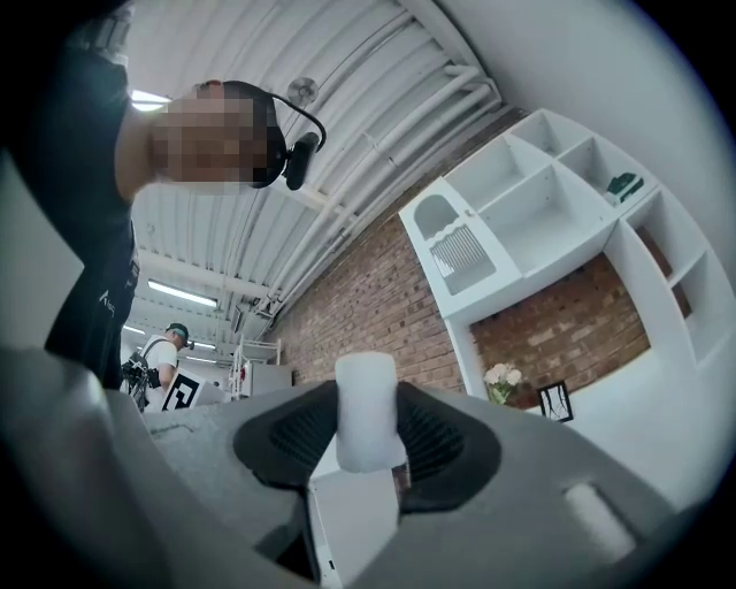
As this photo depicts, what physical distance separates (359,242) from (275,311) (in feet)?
7.031

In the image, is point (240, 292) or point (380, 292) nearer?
point (380, 292)

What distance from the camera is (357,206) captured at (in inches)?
62.81

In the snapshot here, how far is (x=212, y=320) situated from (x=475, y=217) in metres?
5.787

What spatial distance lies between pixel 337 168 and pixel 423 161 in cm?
91.3

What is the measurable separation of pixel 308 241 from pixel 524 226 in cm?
189.7

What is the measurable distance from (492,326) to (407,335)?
1.756 feet

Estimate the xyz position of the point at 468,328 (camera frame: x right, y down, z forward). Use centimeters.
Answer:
(53.9, 18.9, 84.6)

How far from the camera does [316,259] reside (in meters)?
2.146

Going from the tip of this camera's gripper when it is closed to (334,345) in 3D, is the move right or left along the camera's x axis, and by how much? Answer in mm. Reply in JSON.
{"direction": "left", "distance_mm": 337}

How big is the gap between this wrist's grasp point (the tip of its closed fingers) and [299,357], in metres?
2.524

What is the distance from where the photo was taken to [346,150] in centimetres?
146.5

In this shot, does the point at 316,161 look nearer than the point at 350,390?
No

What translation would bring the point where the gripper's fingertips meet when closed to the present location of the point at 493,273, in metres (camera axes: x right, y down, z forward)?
(0.452, -0.123, 0.428)

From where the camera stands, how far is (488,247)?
0.568 m

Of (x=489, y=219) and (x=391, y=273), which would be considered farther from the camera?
(x=391, y=273)

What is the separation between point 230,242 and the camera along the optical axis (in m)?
2.131

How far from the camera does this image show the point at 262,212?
189.1cm

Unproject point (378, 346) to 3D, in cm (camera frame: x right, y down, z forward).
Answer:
(8.7, 41.1, 129.8)

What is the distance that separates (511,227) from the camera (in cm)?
70.5

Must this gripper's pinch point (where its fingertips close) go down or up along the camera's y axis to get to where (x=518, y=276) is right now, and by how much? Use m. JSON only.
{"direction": "up", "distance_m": 0.107}

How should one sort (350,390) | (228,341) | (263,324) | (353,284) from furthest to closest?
(228,341)
(263,324)
(353,284)
(350,390)

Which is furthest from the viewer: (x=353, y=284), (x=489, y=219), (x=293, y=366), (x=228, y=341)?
(x=228, y=341)

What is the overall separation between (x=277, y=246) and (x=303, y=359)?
65.61 inches

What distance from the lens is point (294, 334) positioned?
2600mm

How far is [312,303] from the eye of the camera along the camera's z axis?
2.399m

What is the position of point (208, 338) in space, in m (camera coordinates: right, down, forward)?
(-5.534, 1.593, 4.734)
